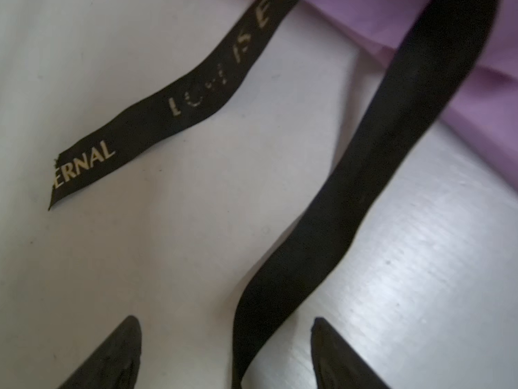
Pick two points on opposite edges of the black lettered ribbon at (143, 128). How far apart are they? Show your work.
Actual size ≈ 15.7 cm
Edges: (50, 202), (284, 17)
Apparent size = √((284 - 50)² + (202 - 17)²) = 298 px
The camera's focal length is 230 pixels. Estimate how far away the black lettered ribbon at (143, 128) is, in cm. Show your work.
Depth = focal length × actual size / apparent size = 230 × 15.7 / 298 = 12.1 cm
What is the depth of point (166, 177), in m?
0.12
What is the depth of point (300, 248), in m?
0.10
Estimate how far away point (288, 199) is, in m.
0.11
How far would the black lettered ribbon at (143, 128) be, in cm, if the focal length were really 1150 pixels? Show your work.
Depth = focal length × actual size / apparent size = 1150 × 15.7 / 298 = 60.6 cm
